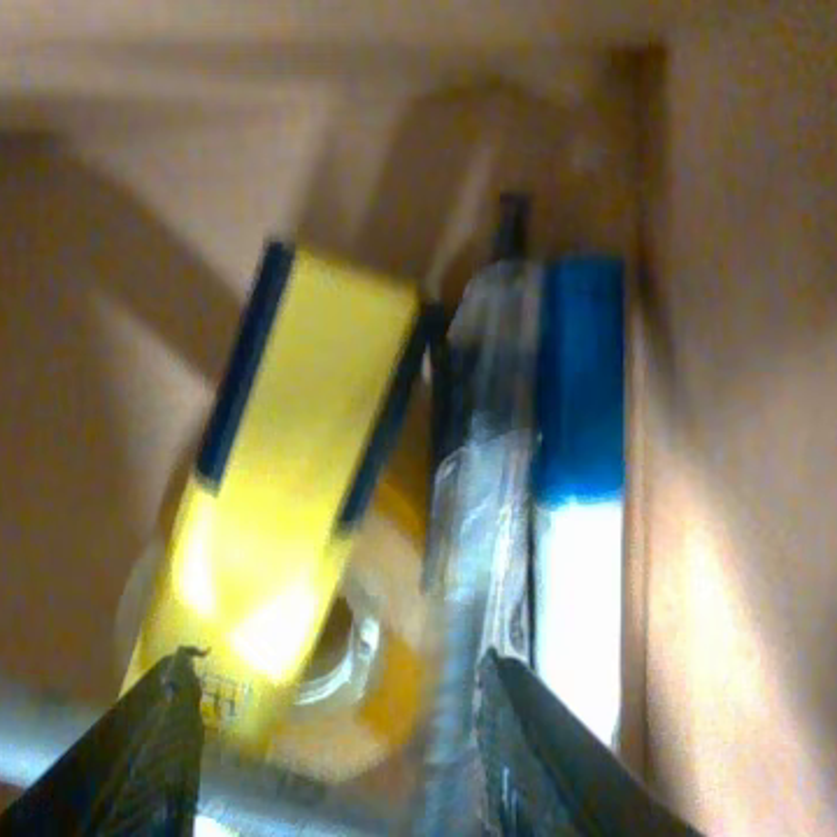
Which way and how far, horizontally and vertically, to line the fingers up with the blue cap at pixel [580, 349]?
A) 3.5 cm to the right, then 3.3 cm down
B) 3.5 cm to the left, then 3.3 cm up
C) 3.5 cm to the left, then 3.3 cm down
D) 3.5 cm to the right, then 3.3 cm up
Answer:
D
How much up-down offset separates the yellow highlighter at pixel [328, 352] from the TCP's approach line in the tool frame?
A) 4.0 cm down
B) 4.0 cm up
Answer:
B
Still short of the blue cap at pixel [580, 349] after the jaws advance 5 cm straight ahead?
A) Yes
B) No
Answer:
B
I need to line up with the yellow highlighter at pixel [328, 352]. How far sideways?
Answer:
0.2 cm to the left.
The yellow highlighter at pixel [328, 352] — depth?
A) 2.7 cm
B) 5.0 cm
C) 9.3 cm
Answer:
C
